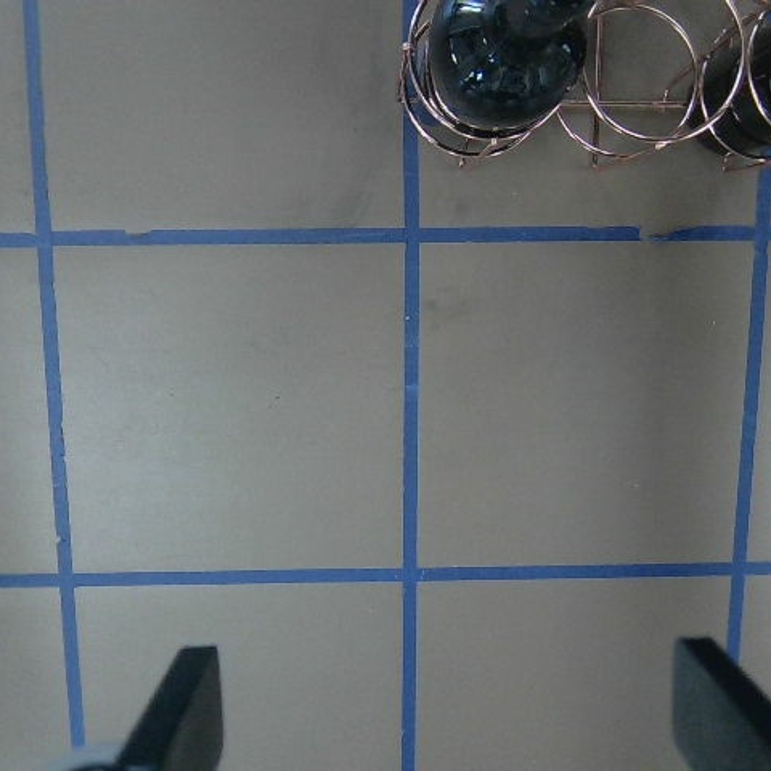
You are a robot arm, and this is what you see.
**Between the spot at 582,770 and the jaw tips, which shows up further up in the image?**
The jaw tips are further up in the image.

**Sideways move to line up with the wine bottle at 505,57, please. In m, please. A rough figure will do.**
Approximately 0.04 meters to the right.

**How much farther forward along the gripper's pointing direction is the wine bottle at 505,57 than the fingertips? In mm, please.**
Close to 164 millimeters.

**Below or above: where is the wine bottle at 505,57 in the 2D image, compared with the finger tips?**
In the 2D image, the wine bottle at 505,57 is above the finger tips.

